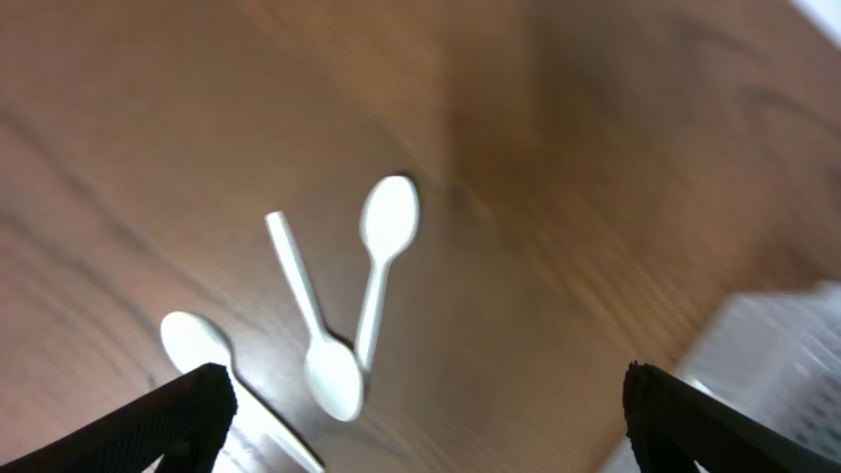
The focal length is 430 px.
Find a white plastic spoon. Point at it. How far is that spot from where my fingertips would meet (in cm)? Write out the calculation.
Where the fingertips would meet: pixel (419, 388), depth ≈ 9.5 cm
White plastic spoon: pixel (392, 209), depth ≈ 33.8 cm
Forward = object depth - fingertip depth = 33.8 - 9.5 = 24.3 cm
Right of the fingertips ≈ -2.4 cm
Down from the fingertips ≈ -5.5 cm
Distance = √(forward² + right² + down²) = √(24.3² + (-2.4)² + (-5.5)²) = 25.0 cm
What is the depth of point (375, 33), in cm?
35.2
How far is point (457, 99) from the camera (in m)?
0.356
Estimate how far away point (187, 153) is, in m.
0.333
